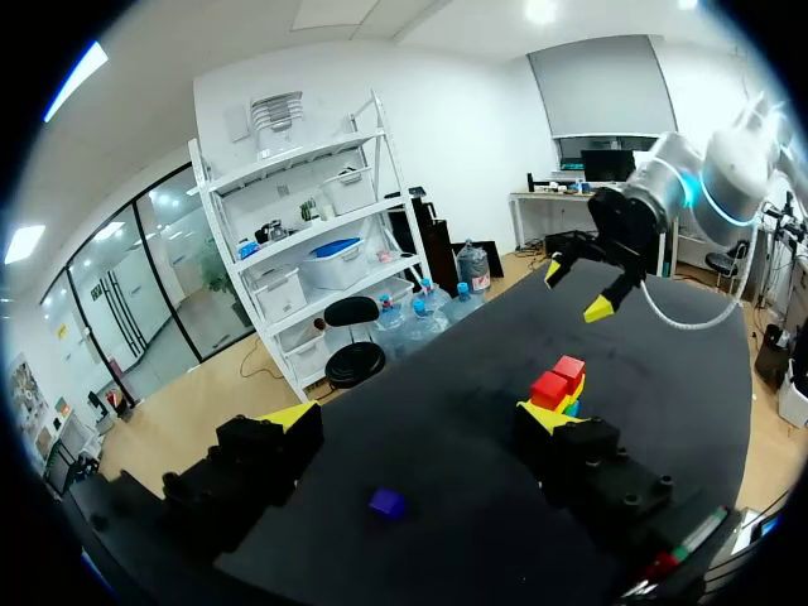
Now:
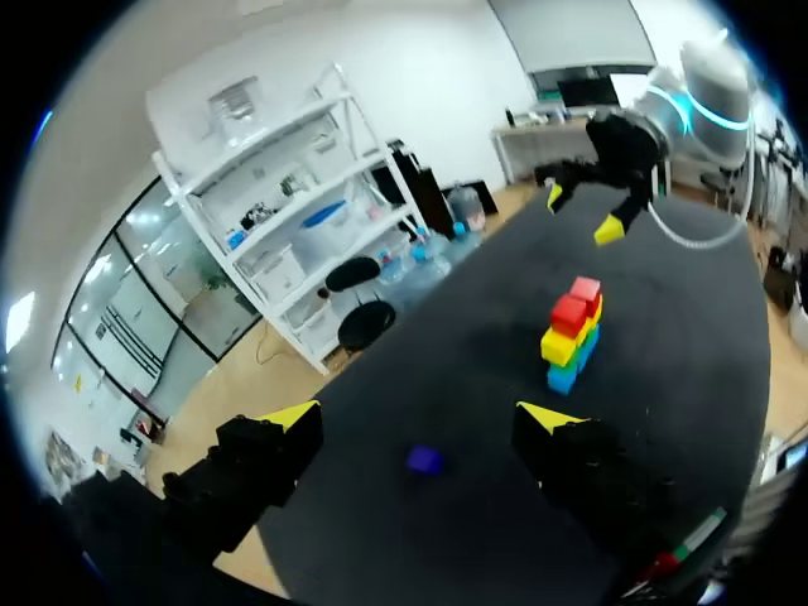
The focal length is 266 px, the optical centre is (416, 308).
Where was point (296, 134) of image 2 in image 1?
[325, 160]
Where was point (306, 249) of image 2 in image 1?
[312, 276]
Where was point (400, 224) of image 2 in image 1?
[407, 271]
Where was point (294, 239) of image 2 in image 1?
[303, 264]
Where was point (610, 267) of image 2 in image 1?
[600, 344]
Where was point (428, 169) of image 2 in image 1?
[443, 221]
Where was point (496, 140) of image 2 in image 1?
[514, 203]
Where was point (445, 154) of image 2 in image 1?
[462, 211]
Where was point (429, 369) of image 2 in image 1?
[409, 419]
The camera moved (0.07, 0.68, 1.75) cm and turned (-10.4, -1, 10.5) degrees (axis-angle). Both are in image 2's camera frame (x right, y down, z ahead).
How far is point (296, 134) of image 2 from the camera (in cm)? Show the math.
Match in image 1: (325, 160)
Lens distortion: too large to triangulate
Depth by eye ≈ 139.7 cm
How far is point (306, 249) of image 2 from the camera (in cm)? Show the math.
Match in image 1: (312, 276)
Lens distortion: too large to triangulate
Depth by eye ≈ 155.8 cm
